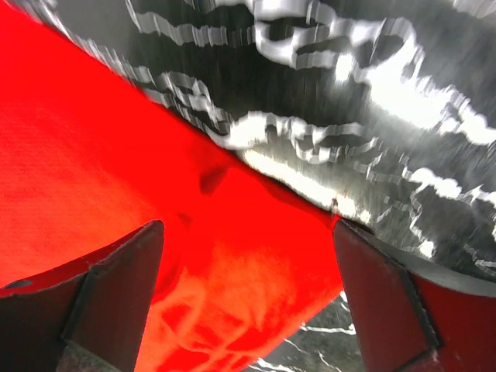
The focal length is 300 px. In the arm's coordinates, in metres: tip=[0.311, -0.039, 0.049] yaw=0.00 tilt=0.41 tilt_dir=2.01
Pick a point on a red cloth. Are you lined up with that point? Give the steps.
Red cloth: pixel (117, 171)
Where the gripper would land: (260, 188)
Offset right in the image ≈ -0.093 m
Offset up in the image ≈ 0.006 m
Image right, in the arm's axes = (cos(yaw), sin(yaw)) = (cos(0.00), sin(0.00)) = (1.000, 0.000)
Image up, in the arm's axes = (-sin(yaw), cos(yaw)) = (0.000, 1.000)
Move = offset right × image right + offset up × image up = -0.093 × (1.000, 0.000) + 0.006 × (0.000, 1.000) = (-0.093, 0.006) m
Goal = tip + move = (0.311, -0.039) + (-0.093, 0.006) = (0.218, -0.033) m
Distance to move = √((-0.093)² + 0.006²) = 0.093 m
Lined up (within 0.02 m)? 0.093 ≥ 0.02, so no
